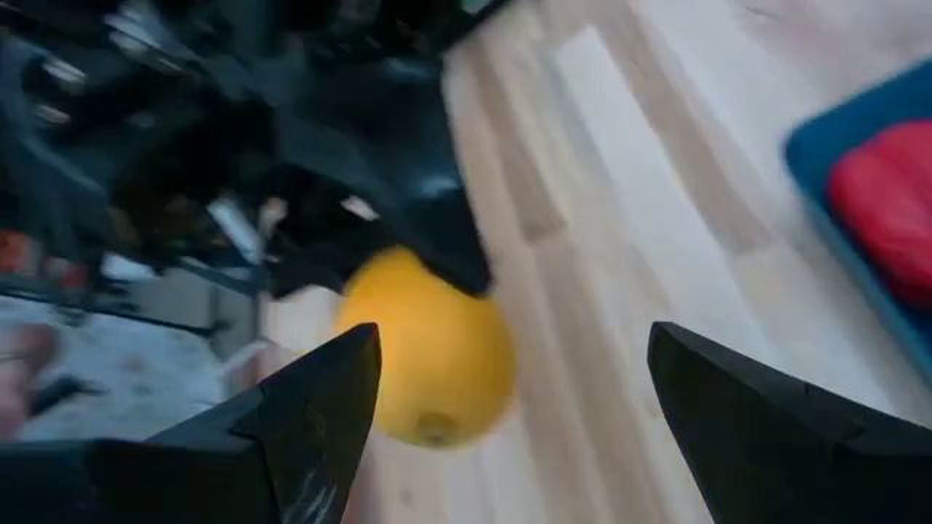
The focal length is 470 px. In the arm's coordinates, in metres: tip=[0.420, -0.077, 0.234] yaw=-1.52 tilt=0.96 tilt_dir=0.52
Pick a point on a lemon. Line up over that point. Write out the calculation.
Lemon: pixel (424, 347)
Going straight down, the gripper lands at: (695, 443)
Error right in the image ≈ -0.029 m
Error up in the image ≈ 0.005 m
Image right, in the arm's axes = (cos(yaw), sin(yaw)) = (cos(-1.52), sin(-1.52)) = (0.051, -0.999)
Image up, in the arm's axes = (-sin(yaw), cos(yaw)) = (0.999, 0.051)
Move = error right * image right + error up * image up = -0.029 * (0.051, -0.999) + 0.005 * (0.999, 0.051) = (0.004, 0.029) m
Target = tip + move = (0.420, -0.077) + (0.004, 0.029) = (0.424, -0.048) m
Distance to move = sqrt(0.004^2 + 0.029^2) = 0.029 m
Lined up before moving (within 0.02 m)? 0.029 >= 0.02, so no
